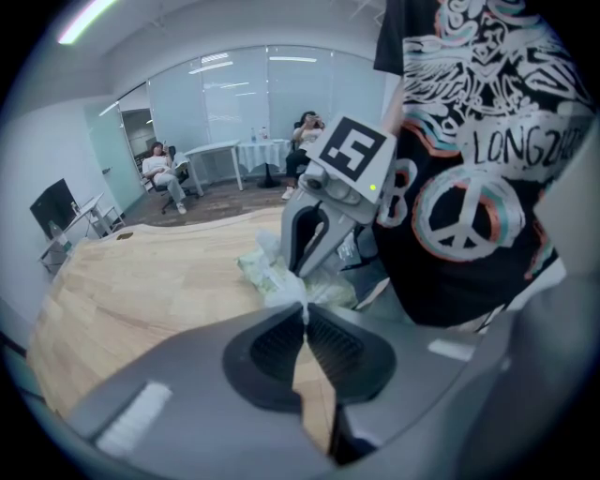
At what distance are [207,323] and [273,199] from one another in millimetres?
1956

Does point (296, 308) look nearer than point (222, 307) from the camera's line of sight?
Yes

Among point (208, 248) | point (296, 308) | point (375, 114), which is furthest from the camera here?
point (375, 114)

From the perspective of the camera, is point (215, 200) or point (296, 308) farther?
point (215, 200)

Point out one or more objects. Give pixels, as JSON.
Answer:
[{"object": "seated person", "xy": [164, 171]}]

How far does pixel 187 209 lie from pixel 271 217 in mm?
2317

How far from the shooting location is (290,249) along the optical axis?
18.0 centimetres

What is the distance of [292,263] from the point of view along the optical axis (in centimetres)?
17.8

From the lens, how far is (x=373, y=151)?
0.104 metres

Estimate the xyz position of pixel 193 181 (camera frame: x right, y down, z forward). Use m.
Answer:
(-2.036, -1.011, 2.175)

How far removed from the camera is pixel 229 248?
0.304 metres

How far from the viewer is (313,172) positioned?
135 millimetres

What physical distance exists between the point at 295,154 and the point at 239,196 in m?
1.085

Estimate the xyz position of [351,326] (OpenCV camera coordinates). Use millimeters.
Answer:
(27, 50, 67)

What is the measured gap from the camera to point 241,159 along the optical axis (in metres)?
1.924

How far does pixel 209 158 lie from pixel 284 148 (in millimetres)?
1577

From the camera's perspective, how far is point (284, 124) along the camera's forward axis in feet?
6.974

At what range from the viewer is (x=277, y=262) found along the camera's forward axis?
194 mm
